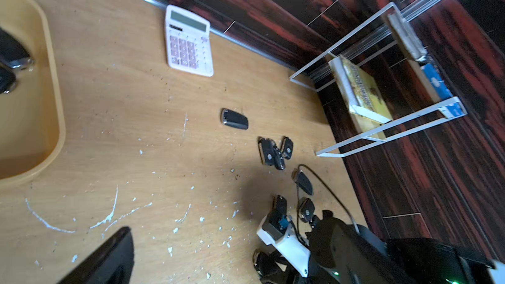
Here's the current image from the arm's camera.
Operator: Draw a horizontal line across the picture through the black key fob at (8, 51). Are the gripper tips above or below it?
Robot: below
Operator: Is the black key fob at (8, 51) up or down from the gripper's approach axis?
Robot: up
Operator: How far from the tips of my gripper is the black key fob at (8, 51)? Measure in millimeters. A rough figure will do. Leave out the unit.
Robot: 377
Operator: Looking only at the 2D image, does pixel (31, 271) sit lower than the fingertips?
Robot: yes
